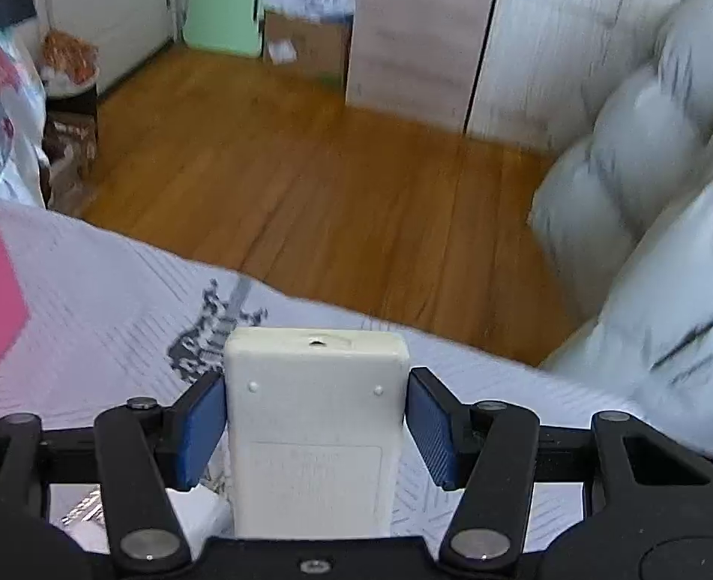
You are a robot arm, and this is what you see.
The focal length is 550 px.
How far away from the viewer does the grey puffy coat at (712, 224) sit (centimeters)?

Approximately 51.6 centimeters.

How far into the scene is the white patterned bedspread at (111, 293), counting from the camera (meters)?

About 0.323 meters from the camera.

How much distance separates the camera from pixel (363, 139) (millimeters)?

Somewhere near 1841 millimeters.

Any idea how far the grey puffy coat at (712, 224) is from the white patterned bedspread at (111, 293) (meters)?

Straight line: 0.575 meters.

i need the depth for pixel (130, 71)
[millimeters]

Looks like 2000 millimeters.

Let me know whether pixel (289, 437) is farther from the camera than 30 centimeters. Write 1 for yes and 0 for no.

0

